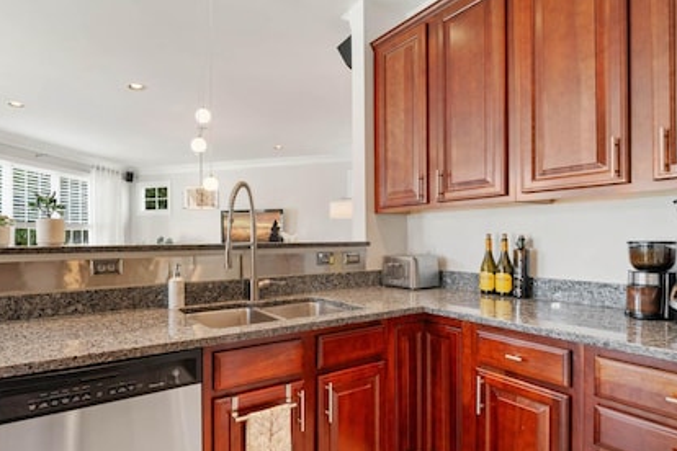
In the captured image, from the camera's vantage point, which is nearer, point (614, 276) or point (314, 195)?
point (614, 276)

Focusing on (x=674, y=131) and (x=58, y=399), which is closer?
(x=58, y=399)

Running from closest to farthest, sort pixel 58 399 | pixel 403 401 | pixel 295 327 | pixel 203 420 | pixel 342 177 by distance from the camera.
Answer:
pixel 58 399, pixel 203 420, pixel 295 327, pixel 403 401, pixel 342 177

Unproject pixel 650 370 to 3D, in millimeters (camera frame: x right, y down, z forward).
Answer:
(863, 420, 1296)

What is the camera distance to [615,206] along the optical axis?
200 cm

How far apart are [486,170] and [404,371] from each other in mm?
1006

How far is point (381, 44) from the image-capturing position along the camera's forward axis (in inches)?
102

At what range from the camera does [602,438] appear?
54.0 inches

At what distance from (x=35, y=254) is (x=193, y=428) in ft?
2.99

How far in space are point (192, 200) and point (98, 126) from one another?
3.09m

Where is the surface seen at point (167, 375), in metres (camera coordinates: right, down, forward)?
(-0.52, 0.45, 1.14)

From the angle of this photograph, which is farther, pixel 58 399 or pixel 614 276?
pixel 614 276

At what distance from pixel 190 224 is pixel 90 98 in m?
3.79

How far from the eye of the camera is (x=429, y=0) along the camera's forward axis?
261cm

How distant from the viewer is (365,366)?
1680mm

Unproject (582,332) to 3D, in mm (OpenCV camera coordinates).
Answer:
(767, 355, 1446)

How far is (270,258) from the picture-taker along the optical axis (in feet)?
6.91

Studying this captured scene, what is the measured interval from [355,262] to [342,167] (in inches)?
191

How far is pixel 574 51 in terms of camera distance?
181cm

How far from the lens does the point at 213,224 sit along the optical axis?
7.36 m

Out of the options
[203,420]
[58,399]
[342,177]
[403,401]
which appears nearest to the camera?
[58,399]

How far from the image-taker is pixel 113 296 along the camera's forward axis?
1581 millimetres

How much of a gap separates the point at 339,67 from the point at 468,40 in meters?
1.64
